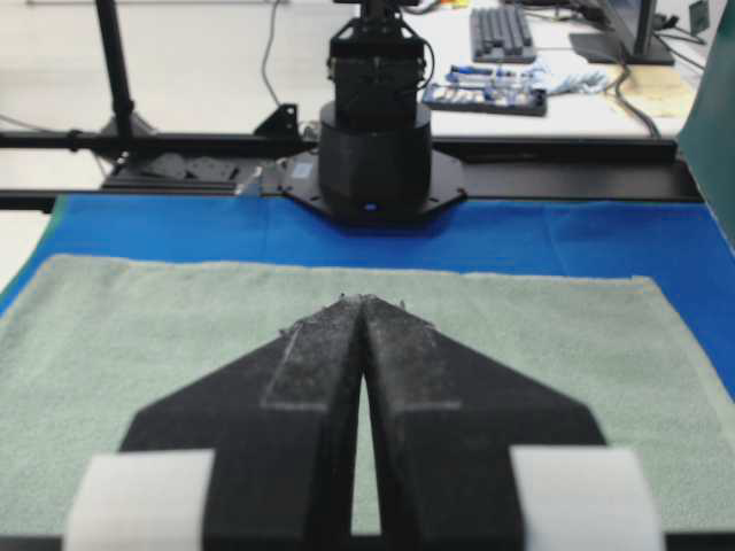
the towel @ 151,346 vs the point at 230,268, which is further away The point at 230,268.
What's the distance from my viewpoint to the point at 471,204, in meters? 0.68 meters.
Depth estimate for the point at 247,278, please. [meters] 0.58 meters.
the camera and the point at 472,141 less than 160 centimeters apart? Yes.
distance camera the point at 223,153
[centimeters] 77 centimeters.
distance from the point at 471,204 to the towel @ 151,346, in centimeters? 32 centimeters.
